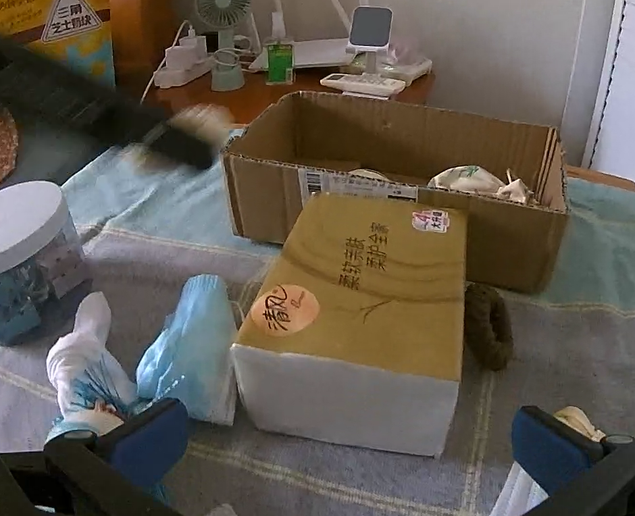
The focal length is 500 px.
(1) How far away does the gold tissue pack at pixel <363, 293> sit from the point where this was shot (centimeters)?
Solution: 22.4
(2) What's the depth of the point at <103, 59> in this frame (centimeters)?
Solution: 84.9
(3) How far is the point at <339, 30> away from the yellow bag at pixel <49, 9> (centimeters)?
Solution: 56.9
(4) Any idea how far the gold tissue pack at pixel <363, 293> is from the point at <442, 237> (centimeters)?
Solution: 6.2
